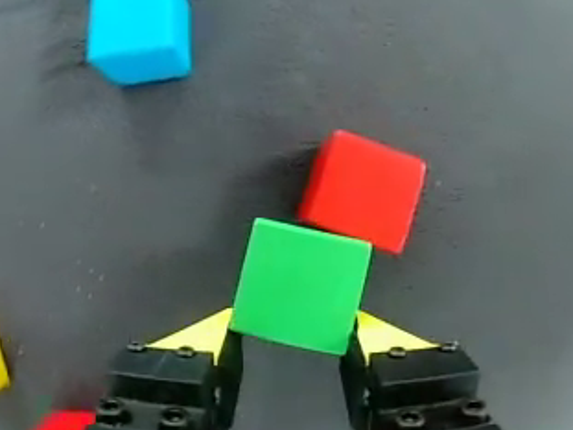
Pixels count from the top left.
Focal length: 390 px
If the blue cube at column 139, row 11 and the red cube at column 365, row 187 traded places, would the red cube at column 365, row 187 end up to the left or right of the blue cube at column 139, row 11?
left
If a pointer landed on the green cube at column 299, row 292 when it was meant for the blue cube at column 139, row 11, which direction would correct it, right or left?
left
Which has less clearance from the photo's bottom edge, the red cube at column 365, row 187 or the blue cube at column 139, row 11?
the red cube
